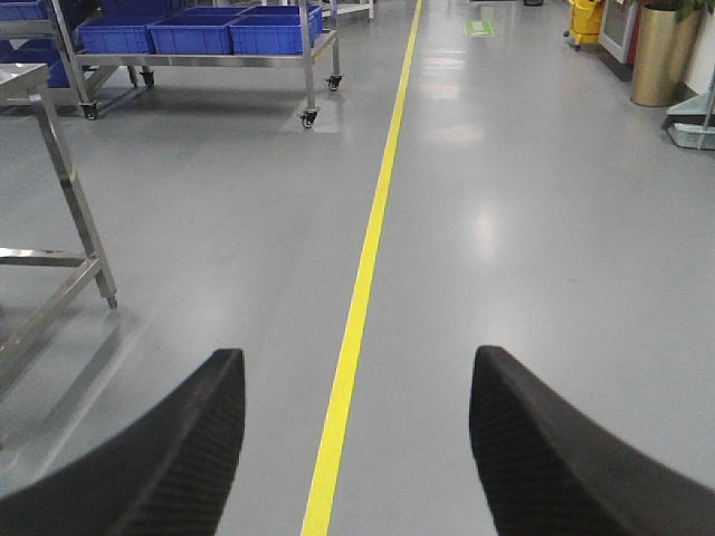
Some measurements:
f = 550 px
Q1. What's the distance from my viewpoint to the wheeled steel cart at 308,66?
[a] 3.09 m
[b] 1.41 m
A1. a

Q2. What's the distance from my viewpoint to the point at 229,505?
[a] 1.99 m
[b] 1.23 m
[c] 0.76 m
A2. b

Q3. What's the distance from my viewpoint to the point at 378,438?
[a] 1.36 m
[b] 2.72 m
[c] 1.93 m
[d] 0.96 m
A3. a

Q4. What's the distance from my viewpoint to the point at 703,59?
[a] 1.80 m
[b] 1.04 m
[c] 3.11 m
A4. c

